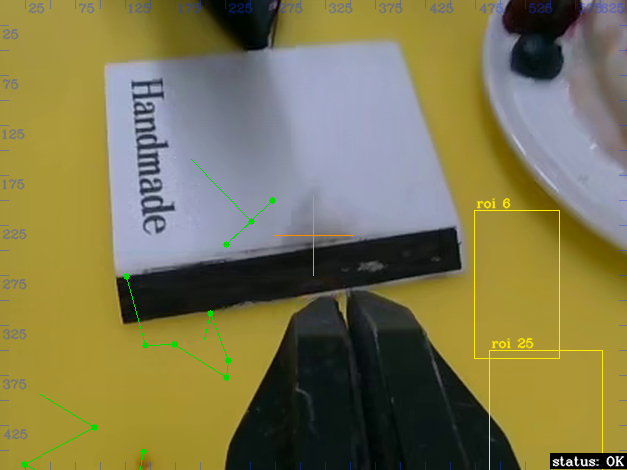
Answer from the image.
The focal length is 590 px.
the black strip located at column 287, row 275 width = 1.0 cm.
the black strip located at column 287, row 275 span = 8.1 cm.
